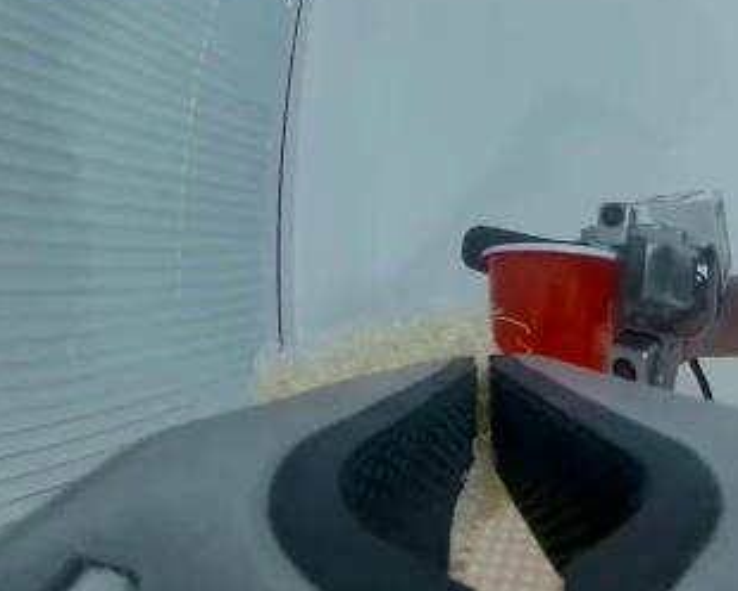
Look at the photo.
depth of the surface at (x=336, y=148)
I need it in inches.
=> Close to 27 inches.
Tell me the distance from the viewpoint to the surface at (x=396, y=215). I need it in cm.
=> About 80 centimetres from the camera.
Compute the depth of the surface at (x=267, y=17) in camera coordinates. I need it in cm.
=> Depth: 51 centimetres.
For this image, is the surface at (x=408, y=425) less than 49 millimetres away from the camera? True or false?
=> false
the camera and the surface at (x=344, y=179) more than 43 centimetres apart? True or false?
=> true
